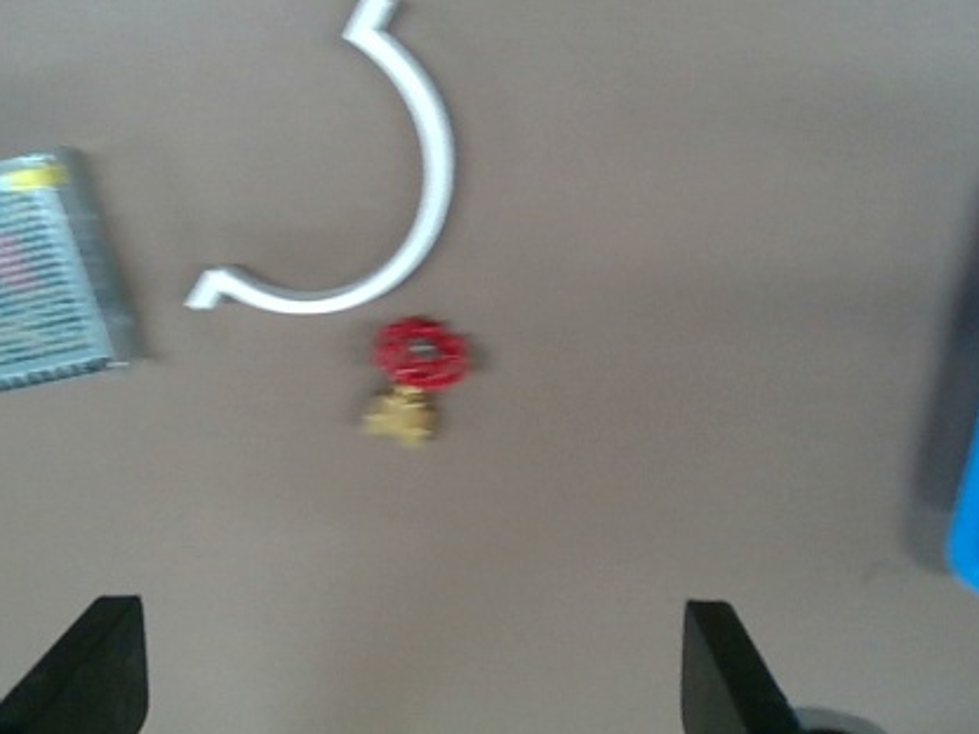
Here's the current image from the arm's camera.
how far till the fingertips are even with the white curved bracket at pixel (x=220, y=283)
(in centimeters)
About 34.7cm.
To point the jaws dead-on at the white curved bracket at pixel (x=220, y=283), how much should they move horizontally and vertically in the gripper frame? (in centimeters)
The gripper should go 13.0cm to the left and 4.3cm up.
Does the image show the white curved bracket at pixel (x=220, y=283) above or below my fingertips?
The white curved bracket at pixel (x=220, y=283) appears above the fingertips in the image.
